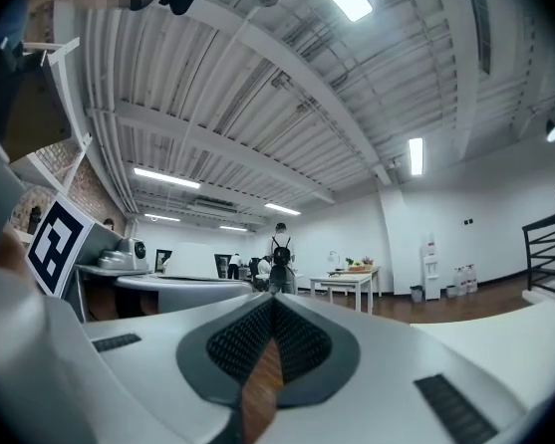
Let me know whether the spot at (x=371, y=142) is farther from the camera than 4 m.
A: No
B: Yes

A

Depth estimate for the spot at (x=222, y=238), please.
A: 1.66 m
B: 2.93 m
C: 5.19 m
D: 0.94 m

C

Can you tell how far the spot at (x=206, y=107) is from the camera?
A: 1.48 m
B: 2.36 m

A

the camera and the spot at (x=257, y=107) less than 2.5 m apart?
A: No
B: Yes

B

